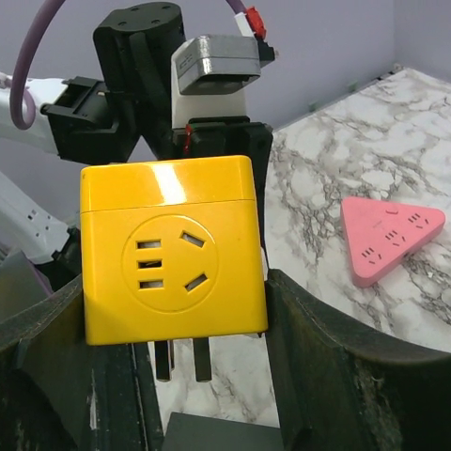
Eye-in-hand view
Q: Someone faces the lens and wants the pink triangular power strip seen at column 384, row 230. Starting from the yellow cube socket seen at column 172, row 240, which way should they reach, their right or left?
(A) right
(B) left
A: B
Q: If someone meant to list the pink triangular power strip seen at column 384, row 230 and the yellow cube socket seen at column 172, row 240 from right to left but mistakenly went left to right, which would they name first, the yellow cube socket seen at column 172, row 240 or the pink triangular power strip seen at column 384, row 230?
(A) the pink triangular power strip
(B) the yellow cube socket
A: B
Q: If a ripple spread out evenly in all directions from the camera, which object would it pass first, the pink triangular power strip seen at column 384, row 230 or the yellow cube socket seen at column 172, row 240?
(A) the yellow cube socket
(B) the pink triangular power strip
A: A
